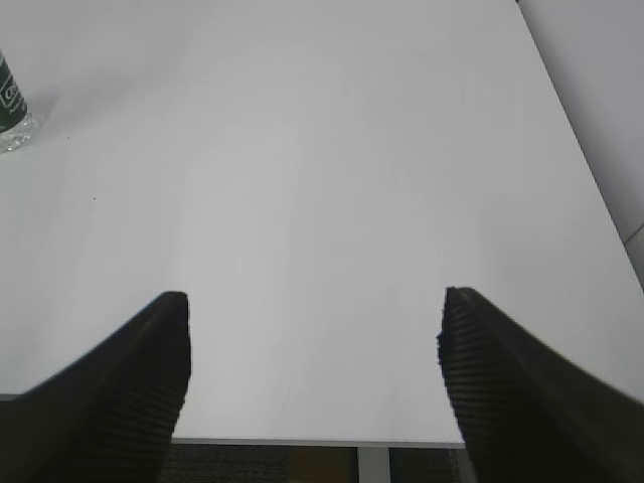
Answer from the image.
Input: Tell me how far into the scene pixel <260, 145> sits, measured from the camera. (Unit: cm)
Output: Roughly 47.7 centimeters.
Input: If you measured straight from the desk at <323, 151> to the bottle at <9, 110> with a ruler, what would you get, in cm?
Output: Just about 27.2 centimeters.
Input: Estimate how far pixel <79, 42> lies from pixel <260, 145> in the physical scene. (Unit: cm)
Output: It comes to 24.3 centimeters.
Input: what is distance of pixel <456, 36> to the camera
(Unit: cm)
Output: About 62.6 centimeters from the camera.
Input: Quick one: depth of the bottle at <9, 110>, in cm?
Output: It's about 41.8 centimeters away.
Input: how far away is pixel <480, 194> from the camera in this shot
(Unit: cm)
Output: Maybe 46.5 centimeters.
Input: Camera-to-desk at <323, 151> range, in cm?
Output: Its depth is about 48.1 centimeters.
